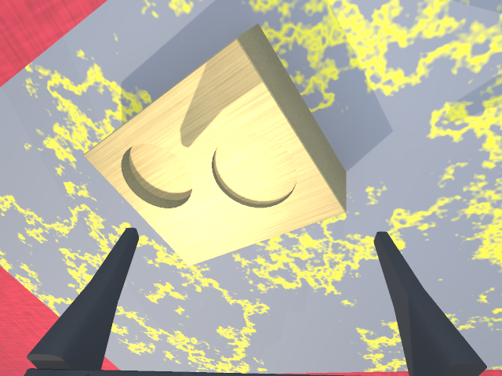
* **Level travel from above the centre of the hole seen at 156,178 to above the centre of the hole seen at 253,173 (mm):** 55
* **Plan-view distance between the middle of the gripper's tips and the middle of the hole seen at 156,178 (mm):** 61
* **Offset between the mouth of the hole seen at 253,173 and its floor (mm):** 3
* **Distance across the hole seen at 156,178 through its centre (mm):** 41
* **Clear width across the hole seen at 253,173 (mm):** 43
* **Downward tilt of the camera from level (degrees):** 53
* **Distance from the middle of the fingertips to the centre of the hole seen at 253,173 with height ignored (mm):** 17
